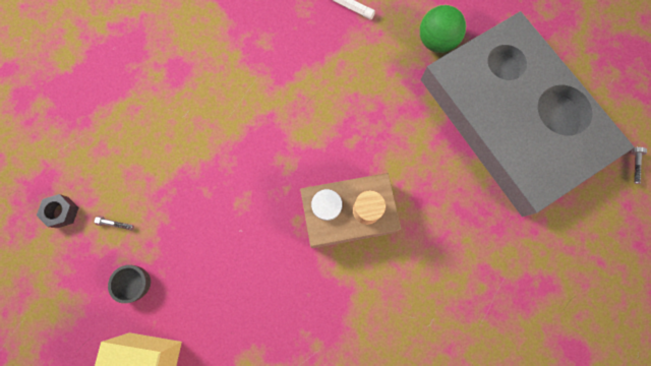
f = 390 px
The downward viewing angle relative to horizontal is 77°.
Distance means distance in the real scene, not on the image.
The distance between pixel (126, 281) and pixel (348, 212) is 20.1 centimeters.
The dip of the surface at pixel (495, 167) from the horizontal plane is 89°.
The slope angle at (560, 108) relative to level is 0°.
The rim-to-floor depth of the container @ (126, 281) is 1.1 centimeters.
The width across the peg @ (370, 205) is 2.3 centimeters.
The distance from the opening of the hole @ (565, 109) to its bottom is 1.7 centimeters.
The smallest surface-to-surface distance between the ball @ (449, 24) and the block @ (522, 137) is 0.4 centimeters.
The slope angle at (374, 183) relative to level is 0°.
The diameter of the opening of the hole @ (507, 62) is 3.6 centimeters.
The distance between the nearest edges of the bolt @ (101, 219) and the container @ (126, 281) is 3.1 centimeters.
